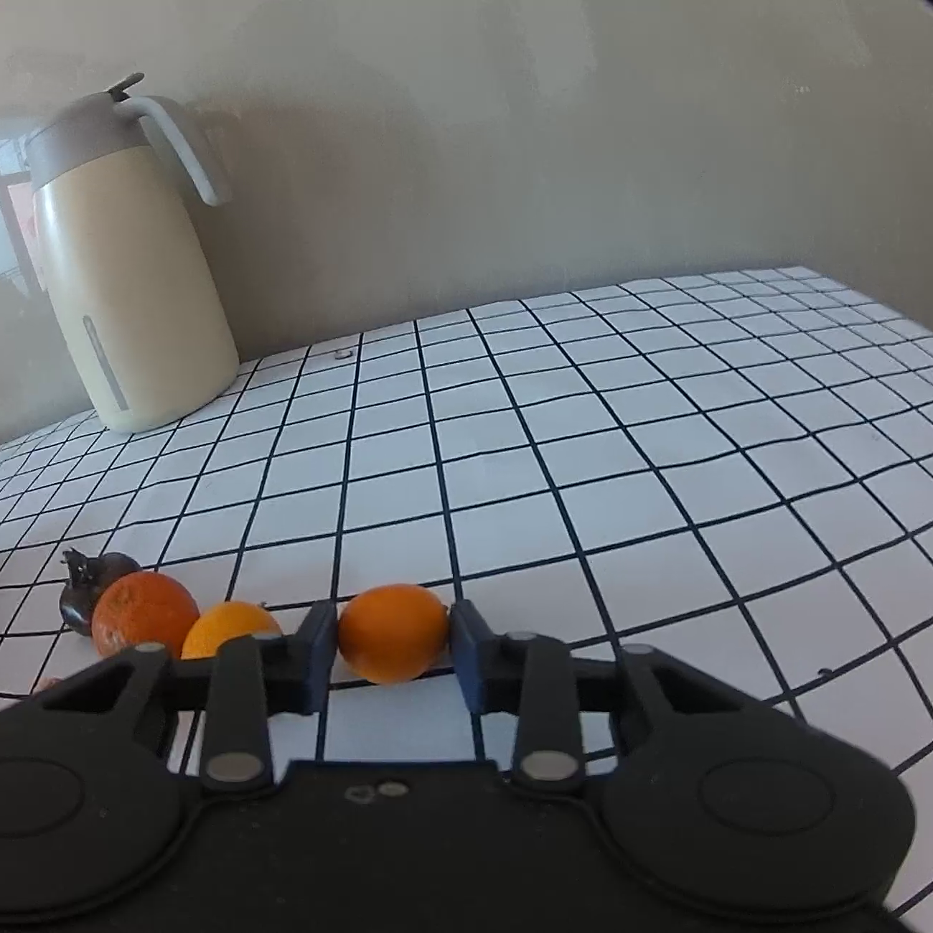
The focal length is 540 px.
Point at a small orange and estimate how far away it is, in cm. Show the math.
Position in the image: (392, 629)
Edge pixels: (387, 585), (399, 682)
Size in the image = sqrt((399 - 387)^2 + (682 - 585)^2) = 98 px
Real size ≈ 2.6 cm
Depth = focal length * real size / size in the image = 540 * 2.6 / 98 = 14.3 cm
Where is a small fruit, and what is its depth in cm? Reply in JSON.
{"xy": [229, 620], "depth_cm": 15.8}
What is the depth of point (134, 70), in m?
0.326
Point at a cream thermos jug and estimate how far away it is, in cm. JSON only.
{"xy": [129, 283], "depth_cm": 33.1}
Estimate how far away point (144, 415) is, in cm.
37.5
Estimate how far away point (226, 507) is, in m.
0.272
